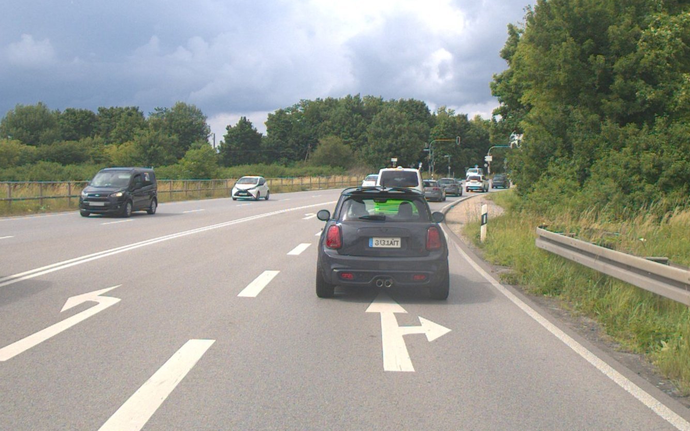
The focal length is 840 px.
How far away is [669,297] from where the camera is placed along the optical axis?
8.02 metres

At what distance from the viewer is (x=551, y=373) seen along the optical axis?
688 centimetres

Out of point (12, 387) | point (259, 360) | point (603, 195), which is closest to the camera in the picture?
point (12, 387)

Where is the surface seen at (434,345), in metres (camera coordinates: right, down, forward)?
(0.84, 1.17, 7.97)

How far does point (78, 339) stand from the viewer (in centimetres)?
797

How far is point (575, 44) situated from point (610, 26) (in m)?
1.28

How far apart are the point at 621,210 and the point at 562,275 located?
12.8 m

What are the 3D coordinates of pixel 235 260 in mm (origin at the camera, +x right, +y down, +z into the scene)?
(-2040, 807, 15662)

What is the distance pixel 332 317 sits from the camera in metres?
9.52

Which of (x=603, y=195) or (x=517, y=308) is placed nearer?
(x=517, y=308)

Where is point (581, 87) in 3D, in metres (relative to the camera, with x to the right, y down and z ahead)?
(7.69, -3.95, 27.07)

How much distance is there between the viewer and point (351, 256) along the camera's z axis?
10.2 m

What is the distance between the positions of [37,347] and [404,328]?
363 centimetres

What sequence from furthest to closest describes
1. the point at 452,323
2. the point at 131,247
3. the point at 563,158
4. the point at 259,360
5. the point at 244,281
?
1. the point at 563,158
2. the point at 131,247
3. the point at 244,281
4. the point at 452,323
5. the point at 259,360

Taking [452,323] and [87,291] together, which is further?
[87,291]

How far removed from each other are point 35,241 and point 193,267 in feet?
22.2

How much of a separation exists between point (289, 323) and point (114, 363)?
2.45 meters

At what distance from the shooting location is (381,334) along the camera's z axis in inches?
332

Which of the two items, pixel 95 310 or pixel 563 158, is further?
pixel 563 158

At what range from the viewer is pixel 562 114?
28.4 metres

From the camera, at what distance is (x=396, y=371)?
685cm

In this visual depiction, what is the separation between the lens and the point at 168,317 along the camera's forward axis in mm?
9246

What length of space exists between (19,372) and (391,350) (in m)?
3.18
